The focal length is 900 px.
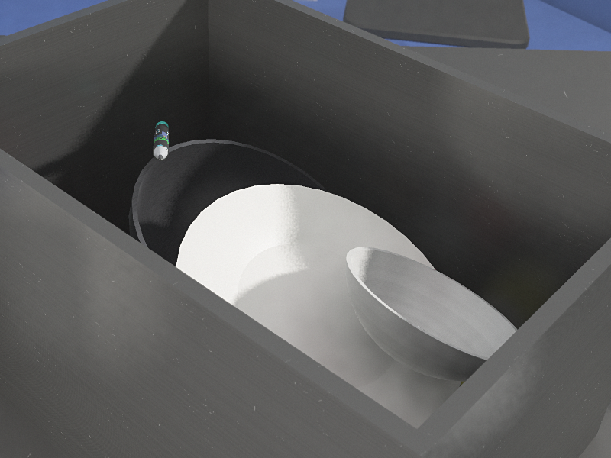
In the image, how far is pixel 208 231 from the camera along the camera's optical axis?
51.8 centimetres

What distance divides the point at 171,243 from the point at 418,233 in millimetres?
174

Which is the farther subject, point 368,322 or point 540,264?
point 540,264

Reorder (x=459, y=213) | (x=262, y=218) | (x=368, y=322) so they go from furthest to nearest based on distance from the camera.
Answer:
(x=459, y=213) → (x=262, y=218) → (x=368, y=322)

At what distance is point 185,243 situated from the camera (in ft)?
1.652

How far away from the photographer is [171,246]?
59.2cm

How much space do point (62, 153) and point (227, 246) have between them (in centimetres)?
18.0

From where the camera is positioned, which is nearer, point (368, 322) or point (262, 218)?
point (368, 322)

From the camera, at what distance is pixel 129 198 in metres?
0.707

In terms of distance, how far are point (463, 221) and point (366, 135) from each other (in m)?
0.091

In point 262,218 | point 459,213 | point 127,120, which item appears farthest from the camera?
point 127,120

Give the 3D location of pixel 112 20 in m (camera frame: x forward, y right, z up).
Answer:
(0.613, -0.131, 0.142)

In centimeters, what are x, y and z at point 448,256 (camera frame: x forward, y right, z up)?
(62.6, 10.0, -1.9)

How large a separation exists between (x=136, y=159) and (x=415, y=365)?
0.318 metres

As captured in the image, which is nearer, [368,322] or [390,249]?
[368,322]

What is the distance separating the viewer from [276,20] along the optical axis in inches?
25.07

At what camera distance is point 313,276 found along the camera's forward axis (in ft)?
1.773

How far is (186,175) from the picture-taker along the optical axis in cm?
59.5

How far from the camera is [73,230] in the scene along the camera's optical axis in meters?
0.430

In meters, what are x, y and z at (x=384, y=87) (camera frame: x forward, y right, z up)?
(0.596, 0.052, 0.094)

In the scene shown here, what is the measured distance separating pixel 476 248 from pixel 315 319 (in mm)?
145

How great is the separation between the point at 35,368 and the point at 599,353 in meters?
0.330

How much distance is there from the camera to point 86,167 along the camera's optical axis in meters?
0.656
